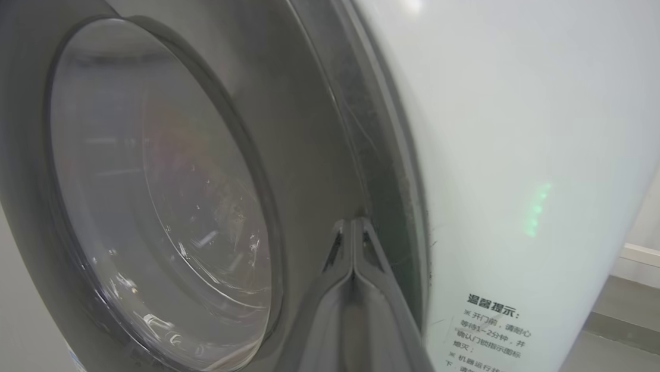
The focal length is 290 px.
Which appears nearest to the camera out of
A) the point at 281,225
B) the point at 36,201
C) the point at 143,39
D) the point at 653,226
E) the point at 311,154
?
the point at 311,154

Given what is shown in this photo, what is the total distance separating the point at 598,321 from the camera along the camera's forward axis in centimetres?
71.7

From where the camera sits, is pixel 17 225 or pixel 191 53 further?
pixel 17 225

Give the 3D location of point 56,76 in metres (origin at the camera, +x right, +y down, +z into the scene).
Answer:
(-0.213, -0.085, 0.224)

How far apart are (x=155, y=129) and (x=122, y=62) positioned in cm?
4.9

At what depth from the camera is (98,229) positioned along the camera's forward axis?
0.966 ft

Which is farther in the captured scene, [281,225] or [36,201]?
[36,201]

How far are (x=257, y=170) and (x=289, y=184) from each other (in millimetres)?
19

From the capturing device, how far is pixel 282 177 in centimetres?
14.0

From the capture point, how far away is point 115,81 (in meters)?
0.214

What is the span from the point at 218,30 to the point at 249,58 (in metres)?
0.020

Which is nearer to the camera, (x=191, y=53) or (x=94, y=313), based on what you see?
(x=191, y=53)

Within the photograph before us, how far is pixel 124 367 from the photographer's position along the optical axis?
0.296 meters

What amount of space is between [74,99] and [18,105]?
5.2cm

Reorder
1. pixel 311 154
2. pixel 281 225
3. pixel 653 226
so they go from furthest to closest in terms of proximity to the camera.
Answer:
pixel 653 226 > pixel 281 225 > pixel 311 154

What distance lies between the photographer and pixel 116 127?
0.242 metres

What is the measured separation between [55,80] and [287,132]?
0.228 metres

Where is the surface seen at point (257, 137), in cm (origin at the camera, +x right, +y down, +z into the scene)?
(-3.4, -2.3, 13.8)

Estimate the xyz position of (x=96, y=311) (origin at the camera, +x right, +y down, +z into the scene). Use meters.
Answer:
(-0.240, 0.129, 0.304)

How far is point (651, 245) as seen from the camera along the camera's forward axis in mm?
735

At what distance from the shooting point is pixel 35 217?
0.930 feet

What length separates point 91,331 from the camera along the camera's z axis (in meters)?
0.302
